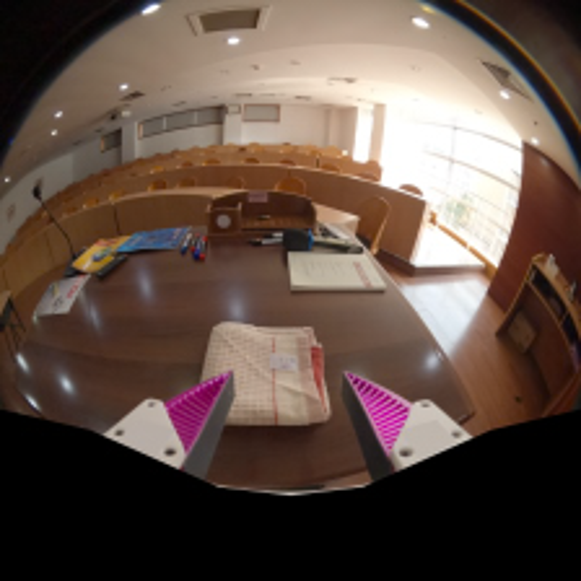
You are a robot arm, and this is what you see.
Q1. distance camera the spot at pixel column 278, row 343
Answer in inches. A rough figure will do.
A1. 15

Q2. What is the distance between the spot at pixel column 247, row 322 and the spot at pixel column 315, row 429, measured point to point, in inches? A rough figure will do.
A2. 10

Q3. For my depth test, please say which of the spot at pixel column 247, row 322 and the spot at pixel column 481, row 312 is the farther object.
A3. spot at pixel column 481, row 312

